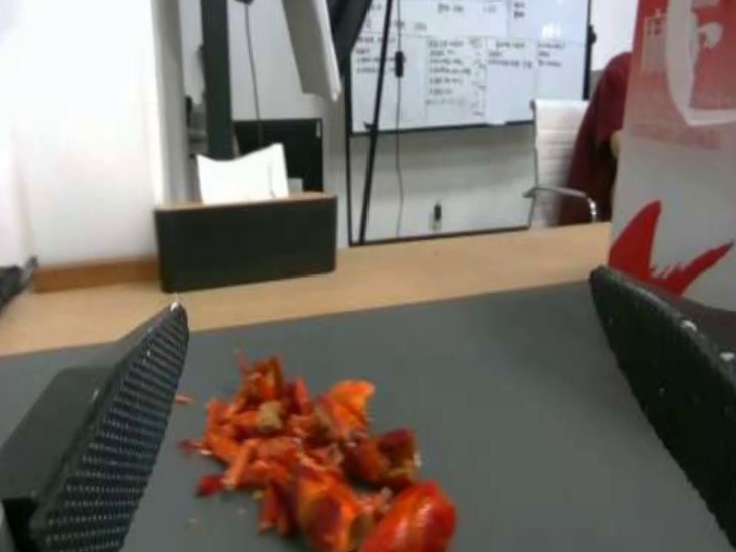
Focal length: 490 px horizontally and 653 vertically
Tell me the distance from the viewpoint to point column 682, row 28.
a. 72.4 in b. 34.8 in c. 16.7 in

c. 16.7 in

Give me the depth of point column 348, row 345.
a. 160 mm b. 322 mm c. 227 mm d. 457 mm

d. 457 mm

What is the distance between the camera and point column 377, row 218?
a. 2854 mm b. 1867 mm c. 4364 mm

a. 2854 mm

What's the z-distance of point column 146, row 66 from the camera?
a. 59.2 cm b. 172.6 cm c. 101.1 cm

a. 59.2 cm

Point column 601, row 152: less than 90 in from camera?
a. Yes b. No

a. Yes

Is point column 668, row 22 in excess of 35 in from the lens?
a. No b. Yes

a. No

